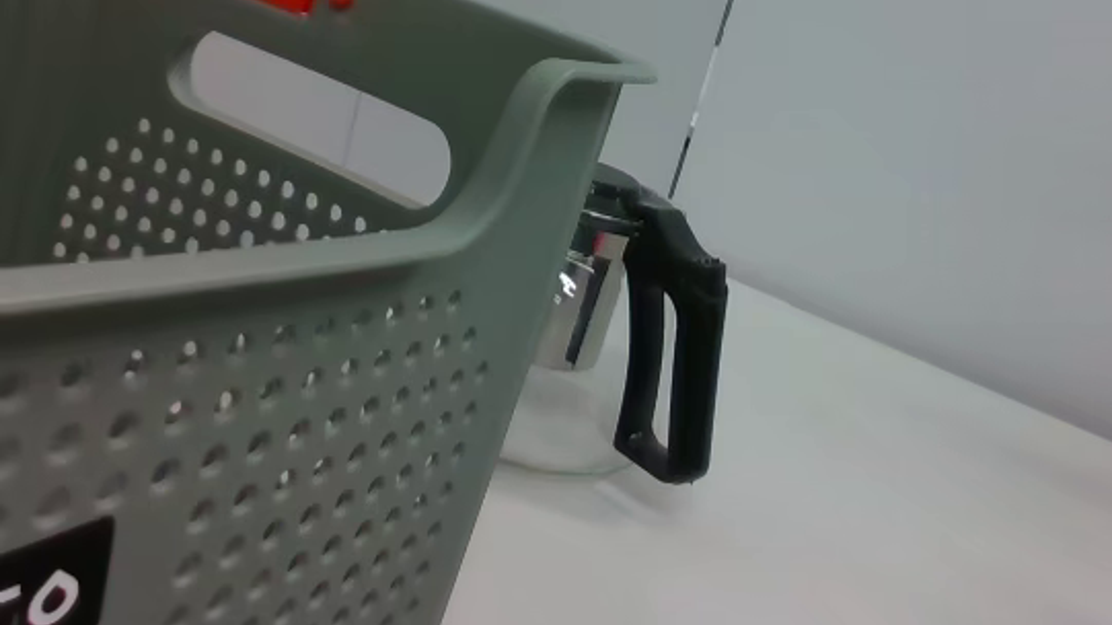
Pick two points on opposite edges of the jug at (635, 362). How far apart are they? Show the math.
Physical span: about 11.9 cm
Edge pixels: (600, 473), (683, 214)
Apparent span = sqrt((683 - 600)^2 + (473 - 214)^2) = 272 px
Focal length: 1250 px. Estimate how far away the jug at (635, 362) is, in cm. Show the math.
Depth = focal length * physical span / apparent span = 1250 * 11.9 / 272 = 54.7 cm
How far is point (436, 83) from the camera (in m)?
0.356
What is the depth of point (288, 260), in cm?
20.2
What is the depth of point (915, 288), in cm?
89.2
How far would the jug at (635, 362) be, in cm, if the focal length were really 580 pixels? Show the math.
Depth = focal length * physical span / apparent span = 580 * 11.9 / 272 = 25.4 cm
